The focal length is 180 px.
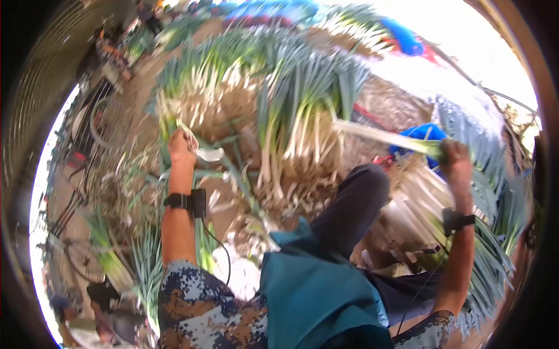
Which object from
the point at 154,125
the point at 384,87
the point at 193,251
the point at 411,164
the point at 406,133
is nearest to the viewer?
the point at 193,251

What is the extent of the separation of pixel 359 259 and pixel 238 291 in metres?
0.648

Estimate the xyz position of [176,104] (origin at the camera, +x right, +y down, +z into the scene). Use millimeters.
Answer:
(-762, -566, 1188)

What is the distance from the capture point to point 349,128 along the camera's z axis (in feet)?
1.364

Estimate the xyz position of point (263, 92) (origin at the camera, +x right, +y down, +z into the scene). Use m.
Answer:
(-0.064, -0.521, 1.028)

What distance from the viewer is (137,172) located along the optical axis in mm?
1204

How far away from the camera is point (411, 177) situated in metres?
0.508

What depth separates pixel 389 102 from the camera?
996 millimetres

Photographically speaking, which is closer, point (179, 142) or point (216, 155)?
point (179, 142)

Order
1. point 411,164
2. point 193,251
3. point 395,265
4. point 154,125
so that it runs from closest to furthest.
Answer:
point 193,251 → point 411,164 → point 395,265 → point 154,125

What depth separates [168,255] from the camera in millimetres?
298

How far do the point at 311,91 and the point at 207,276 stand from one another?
3.314ft

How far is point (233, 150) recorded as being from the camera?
108.1cm

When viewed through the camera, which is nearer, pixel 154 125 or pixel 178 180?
pixel 178 180

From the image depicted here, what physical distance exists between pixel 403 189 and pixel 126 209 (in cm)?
184.4

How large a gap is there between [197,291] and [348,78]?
1239 mm

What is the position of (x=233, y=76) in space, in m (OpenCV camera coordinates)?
(-0.264, -0.669, 1.051)

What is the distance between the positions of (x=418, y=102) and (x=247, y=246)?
1.521m

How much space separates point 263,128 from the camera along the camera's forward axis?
98.4cm

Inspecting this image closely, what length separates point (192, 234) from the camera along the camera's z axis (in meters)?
0.368

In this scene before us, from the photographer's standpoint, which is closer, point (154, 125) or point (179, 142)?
point (179, 142)

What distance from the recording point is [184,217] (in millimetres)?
358

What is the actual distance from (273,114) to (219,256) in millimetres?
838
